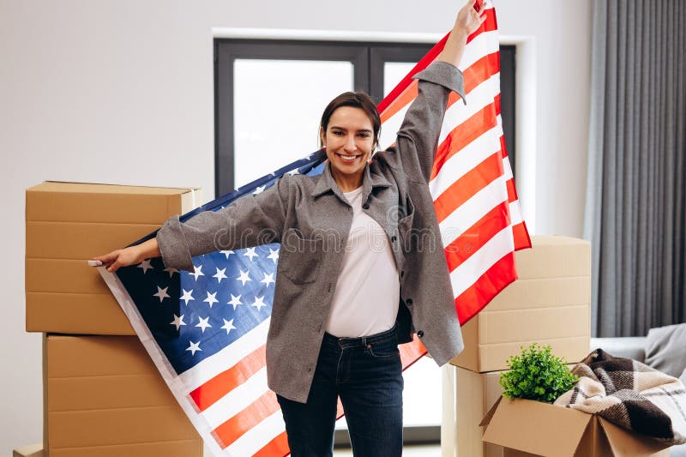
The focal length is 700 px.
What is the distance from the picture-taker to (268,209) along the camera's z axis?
5.81 feet

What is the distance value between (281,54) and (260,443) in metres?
1.85

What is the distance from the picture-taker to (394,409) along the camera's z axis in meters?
1.73

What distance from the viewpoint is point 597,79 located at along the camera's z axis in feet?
10.7

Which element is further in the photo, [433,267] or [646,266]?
[646,266]

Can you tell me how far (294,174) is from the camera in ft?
6.08

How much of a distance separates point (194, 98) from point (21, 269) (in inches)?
40.9

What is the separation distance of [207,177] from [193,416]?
1332 mm

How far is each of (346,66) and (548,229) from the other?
1230mm

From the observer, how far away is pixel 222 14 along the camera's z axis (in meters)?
3.05

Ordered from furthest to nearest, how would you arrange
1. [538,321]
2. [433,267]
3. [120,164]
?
[120,164] → [538,321] → [433,267]

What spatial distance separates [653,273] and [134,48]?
260 cm

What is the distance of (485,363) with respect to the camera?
2.26 metres

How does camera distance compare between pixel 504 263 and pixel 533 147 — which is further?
pixel 533 147

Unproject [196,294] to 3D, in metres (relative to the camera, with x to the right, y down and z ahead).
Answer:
(-0.42, 0.19, 2.01)

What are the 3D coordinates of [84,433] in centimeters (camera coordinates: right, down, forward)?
(-72, 57, 196)

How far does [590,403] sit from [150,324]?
3.93ft

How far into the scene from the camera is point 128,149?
304 centimetres

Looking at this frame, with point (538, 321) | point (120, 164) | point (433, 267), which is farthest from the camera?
point (120, 164)

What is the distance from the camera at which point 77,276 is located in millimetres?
1898

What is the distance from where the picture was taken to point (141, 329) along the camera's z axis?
1.93 m

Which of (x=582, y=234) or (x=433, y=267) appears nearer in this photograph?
(x=433, y=267)

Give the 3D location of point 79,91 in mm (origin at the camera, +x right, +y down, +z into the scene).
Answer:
(-1125, -585, 3004)
